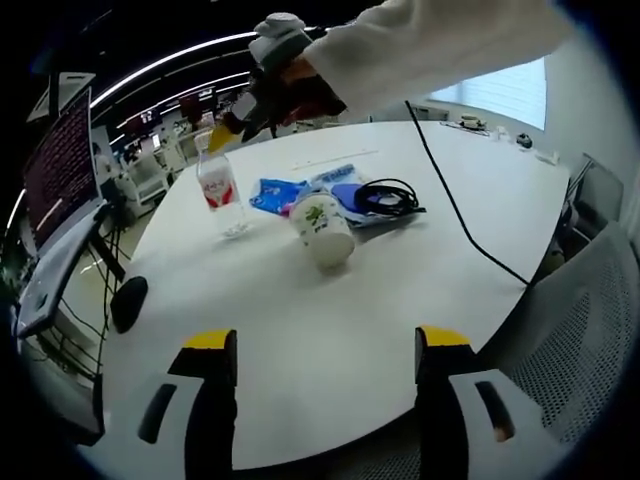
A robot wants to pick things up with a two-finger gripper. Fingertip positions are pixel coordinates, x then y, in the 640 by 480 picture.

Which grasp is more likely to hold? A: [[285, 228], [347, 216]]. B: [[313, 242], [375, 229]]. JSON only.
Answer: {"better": "A", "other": "finger_hits_object"}

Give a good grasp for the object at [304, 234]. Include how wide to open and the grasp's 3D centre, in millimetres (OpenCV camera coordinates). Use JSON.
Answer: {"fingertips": [[286, 232], [351, 219]], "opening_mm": 88, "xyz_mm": [-9, -16, 277]}

